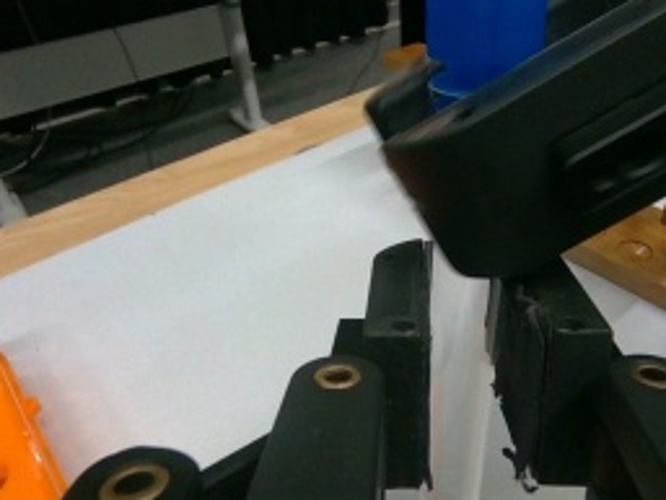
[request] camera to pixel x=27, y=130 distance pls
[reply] 1989 millimeters
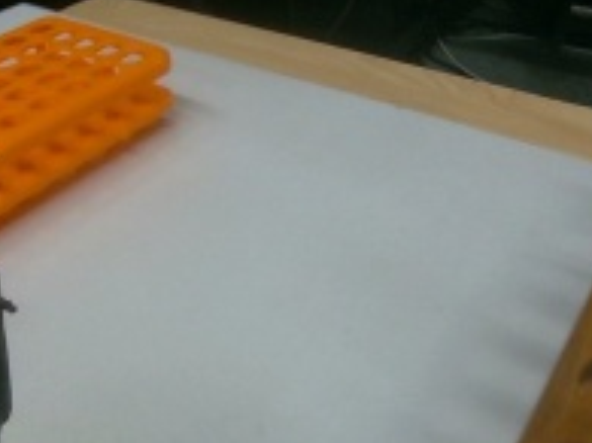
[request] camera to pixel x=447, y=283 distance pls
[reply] 306 millimeters
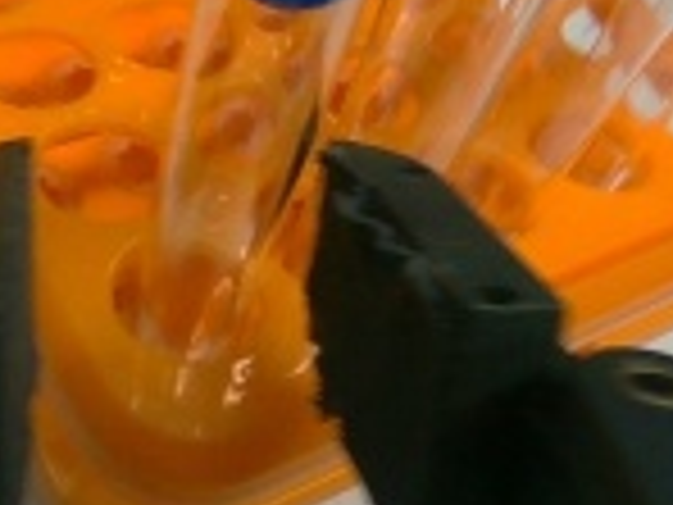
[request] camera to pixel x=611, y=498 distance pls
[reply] 69 millimeters
